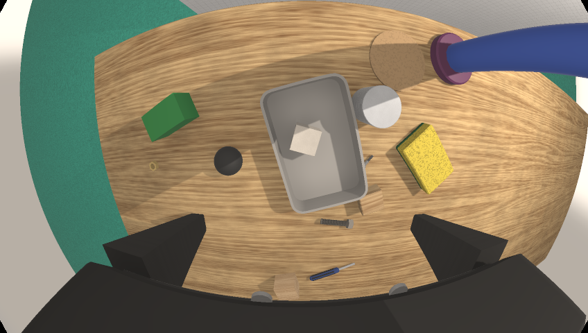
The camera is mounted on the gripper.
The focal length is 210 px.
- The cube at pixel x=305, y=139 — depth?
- around 0.262 m
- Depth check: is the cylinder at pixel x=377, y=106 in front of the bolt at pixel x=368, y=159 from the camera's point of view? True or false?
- true
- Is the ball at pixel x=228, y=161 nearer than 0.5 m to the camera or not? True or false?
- true
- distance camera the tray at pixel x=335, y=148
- around 0.300 m
